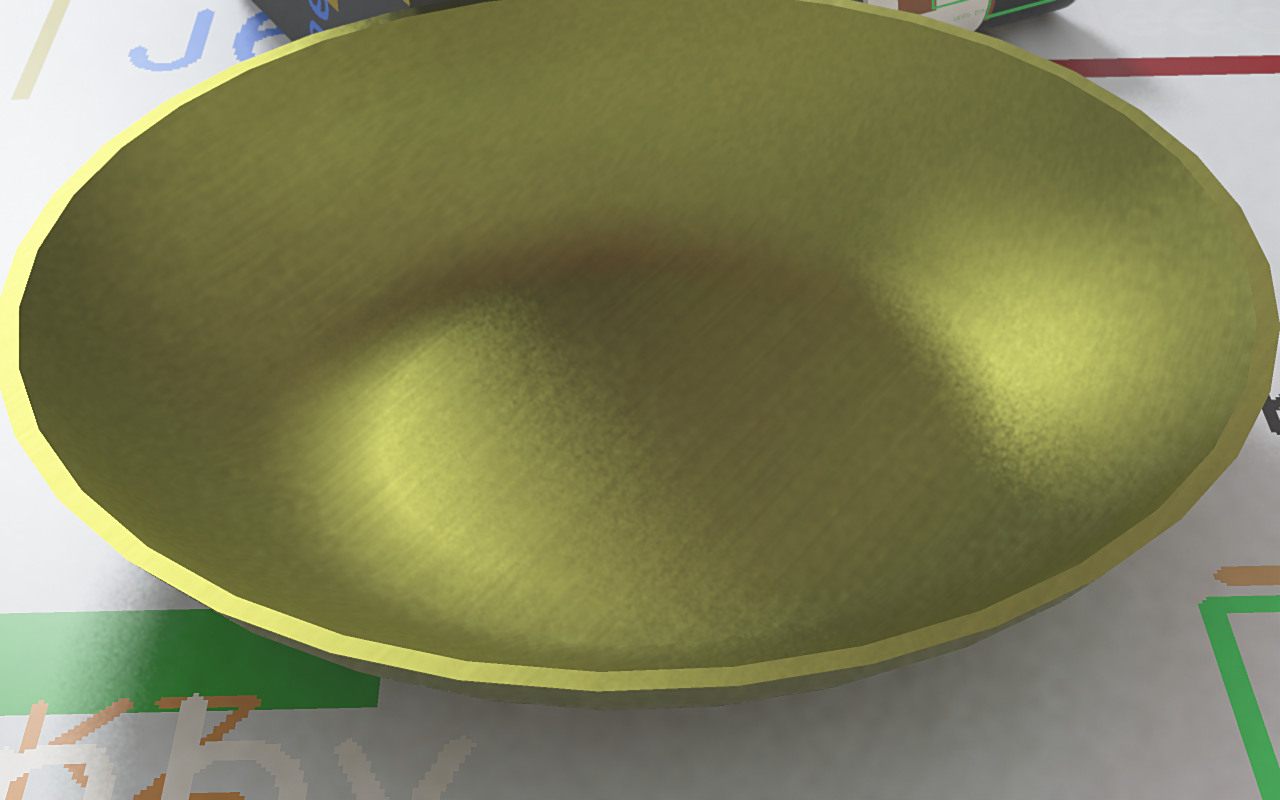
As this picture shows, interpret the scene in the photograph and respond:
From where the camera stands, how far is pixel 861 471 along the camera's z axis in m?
0.32

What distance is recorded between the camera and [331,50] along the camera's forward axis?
0.36m

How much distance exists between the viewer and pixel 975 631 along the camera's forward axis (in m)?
0.25

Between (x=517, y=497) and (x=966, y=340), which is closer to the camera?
(x=517, y=497)

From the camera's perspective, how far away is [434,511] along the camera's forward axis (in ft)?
1.01

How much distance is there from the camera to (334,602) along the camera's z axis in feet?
0.94

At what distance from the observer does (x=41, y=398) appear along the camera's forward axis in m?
0.29

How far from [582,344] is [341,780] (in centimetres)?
9.2

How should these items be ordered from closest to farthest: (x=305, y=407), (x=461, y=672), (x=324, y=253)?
(x=461, y=672) < (x=305, y=407) < (x=324, y=253)

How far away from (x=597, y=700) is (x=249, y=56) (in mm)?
221

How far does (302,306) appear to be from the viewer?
34.3 cm

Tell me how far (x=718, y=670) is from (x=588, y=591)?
5.7cm

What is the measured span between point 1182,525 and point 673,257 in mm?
95

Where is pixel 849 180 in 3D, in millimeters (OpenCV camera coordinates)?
(34, -36, 363)

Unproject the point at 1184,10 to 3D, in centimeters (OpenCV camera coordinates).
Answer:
(10.6, -7.6, 43.9)

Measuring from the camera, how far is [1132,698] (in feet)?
0.93

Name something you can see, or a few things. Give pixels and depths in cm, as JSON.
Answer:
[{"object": "bowl", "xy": [636, 344], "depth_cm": 34.2}]

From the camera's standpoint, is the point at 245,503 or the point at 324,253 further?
the point at 324,253
